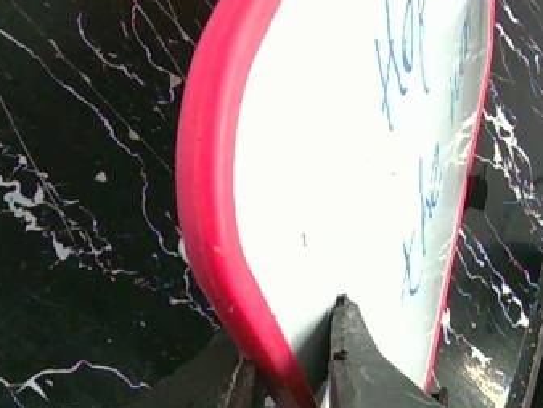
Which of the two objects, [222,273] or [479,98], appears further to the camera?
[479,98]

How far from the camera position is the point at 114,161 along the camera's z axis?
27.2 centimetres

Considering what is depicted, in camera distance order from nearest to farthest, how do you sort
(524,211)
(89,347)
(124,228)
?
(89,347) < (124,228) < (524,211)

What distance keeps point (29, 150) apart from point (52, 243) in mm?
38

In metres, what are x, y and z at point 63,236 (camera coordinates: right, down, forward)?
(-0.081, 0.013, 0.249)

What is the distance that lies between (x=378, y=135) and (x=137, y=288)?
0.139 m

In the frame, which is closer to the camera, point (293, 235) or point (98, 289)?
point (293, 235)

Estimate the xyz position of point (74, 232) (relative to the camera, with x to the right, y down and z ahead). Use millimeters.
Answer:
(-78, 11, 252)

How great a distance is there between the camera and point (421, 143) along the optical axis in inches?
8.96

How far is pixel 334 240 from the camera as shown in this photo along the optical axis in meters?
0.136

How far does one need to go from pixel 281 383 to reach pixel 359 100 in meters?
0.067

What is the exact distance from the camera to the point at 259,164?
0.095 m

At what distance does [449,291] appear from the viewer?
0.397 metres

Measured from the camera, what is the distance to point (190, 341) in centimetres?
27.1

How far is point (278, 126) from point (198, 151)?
0.027m

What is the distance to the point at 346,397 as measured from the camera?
0.305 feet

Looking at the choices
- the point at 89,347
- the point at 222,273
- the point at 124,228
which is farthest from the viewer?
the point at 124,228

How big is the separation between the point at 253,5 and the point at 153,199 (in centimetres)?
20.3

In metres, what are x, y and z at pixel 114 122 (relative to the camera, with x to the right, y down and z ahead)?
(-0.068, -0.035, 0.278)

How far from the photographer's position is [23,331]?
0.229 meters

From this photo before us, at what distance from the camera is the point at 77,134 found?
26.5 cm

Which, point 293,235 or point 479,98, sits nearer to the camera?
point 293,235

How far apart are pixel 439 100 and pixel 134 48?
0.461 ft
